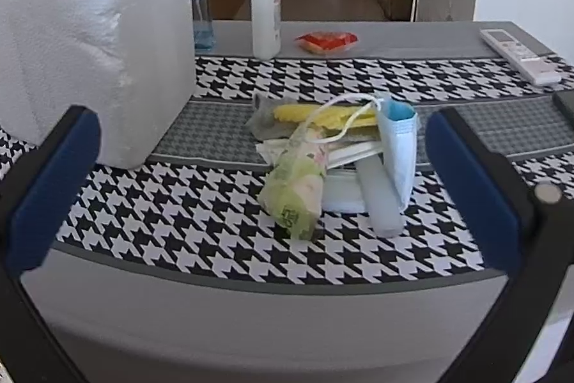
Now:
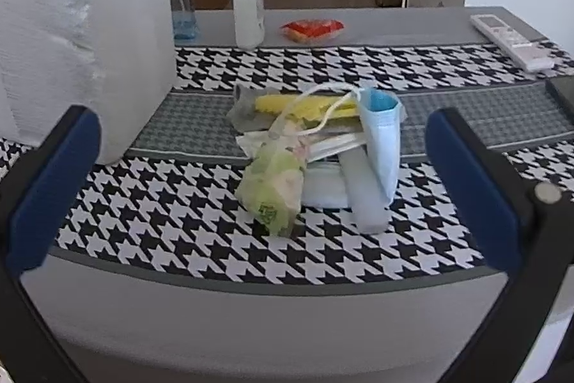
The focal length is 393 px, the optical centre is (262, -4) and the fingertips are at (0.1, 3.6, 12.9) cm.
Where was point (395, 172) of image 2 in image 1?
[410, 179]
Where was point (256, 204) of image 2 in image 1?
[279, 208]
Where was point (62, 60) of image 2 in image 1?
[89, 67]
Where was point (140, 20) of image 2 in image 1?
[163, 30]
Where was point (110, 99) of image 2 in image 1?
[133, 106]
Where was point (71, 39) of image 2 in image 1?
[100, 47]
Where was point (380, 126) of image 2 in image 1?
[398, 135]
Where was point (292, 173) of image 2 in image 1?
[313, 179]
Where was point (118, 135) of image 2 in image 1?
[140, 141]
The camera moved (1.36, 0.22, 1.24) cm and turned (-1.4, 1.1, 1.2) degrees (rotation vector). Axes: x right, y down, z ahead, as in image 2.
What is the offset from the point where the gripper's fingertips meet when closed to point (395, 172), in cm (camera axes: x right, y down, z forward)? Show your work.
Match in image 1: (410, 179)
Lens distortion: too large to triangulate
Depth ~ 24.1 cm
Right of the camera ~ 9.2 cm
Down from the camera ~ 12.1 cm
Offset = (right, down, depth) - fingertips = (9.2, 12.1, 24.1) - (0.1, 3.6, 12.9) = (9.1, 8.5, 11.2) cm
If I closed now, would that point be between the fingertips? no
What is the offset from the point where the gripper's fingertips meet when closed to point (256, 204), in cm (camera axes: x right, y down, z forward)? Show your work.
Match in image 1: (279, 208)
Lens distortion: too large to triangulate
Depth ~ 23.1 cm
Right of the camera ~ -0.4 cm
Down from the camera ~ 13.6 cm
Offset = (right, down, depth) - fingertips = (-0.4, 13.6, 23.1) - (0.1, 3.6, 12.9) = (-0.5, 10.0, 10.2) cm
If I closed now, would that point be between the fingertips? no
